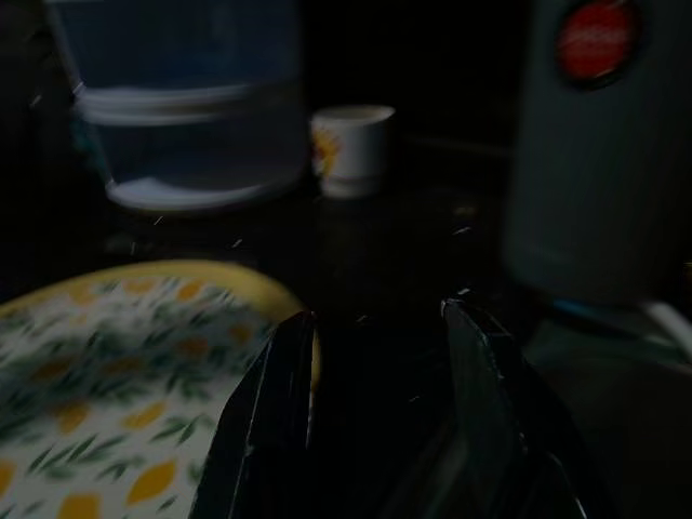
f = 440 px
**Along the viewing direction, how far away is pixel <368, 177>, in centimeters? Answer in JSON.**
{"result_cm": 44.9}

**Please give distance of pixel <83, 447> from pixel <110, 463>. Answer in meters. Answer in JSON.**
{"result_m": 0.017}

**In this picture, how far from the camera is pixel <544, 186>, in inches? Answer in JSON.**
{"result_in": 10.8}

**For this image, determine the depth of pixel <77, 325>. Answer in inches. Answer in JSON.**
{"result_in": 9.6}

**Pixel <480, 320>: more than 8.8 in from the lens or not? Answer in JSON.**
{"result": false}

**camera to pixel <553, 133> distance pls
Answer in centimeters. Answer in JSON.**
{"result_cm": 25.6}

